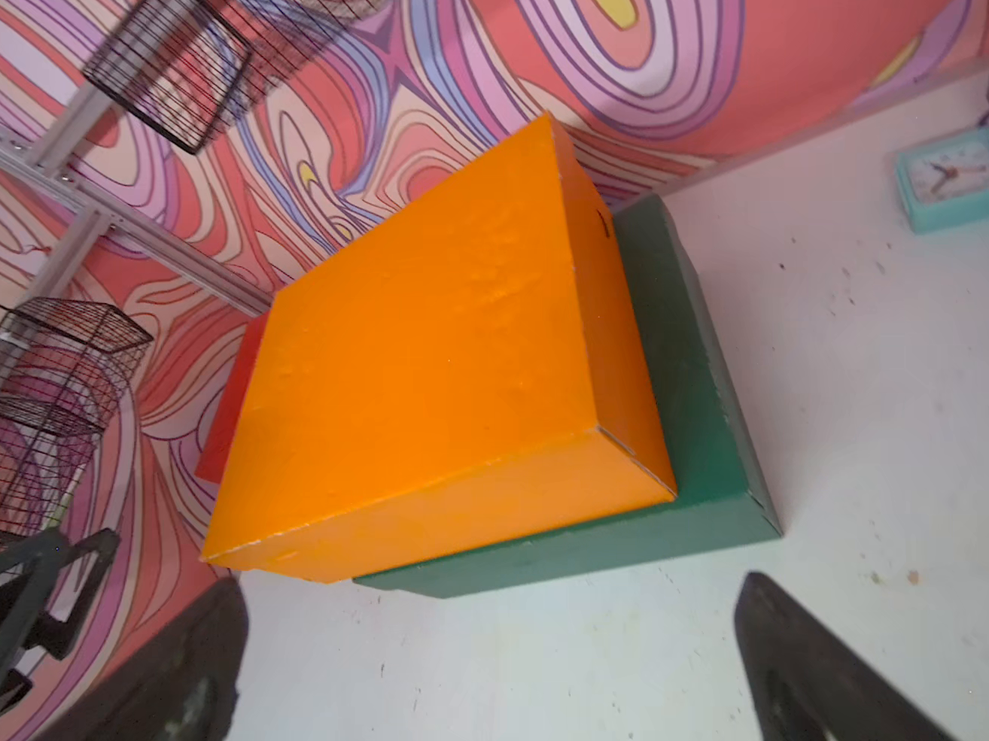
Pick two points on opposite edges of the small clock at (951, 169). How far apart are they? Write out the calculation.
True span ≈ 6.9 cm
Edges: (943, 136), (966, 222)
Span in pixels = √((966 − 943)² + (222 − 136)²) = 89 px
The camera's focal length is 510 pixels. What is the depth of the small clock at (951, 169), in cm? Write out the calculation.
Depth = focal length × true span / span in pixels = 510 × 6.9 / 89 = 39.5 cm
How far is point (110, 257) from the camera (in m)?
0.764
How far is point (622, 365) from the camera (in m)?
0.309
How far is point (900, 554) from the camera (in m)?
0.329
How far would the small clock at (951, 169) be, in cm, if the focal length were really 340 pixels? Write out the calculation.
Depth = focal length × true span / span in pixels = 340 × 6.9 / 89 = 26.4 cm
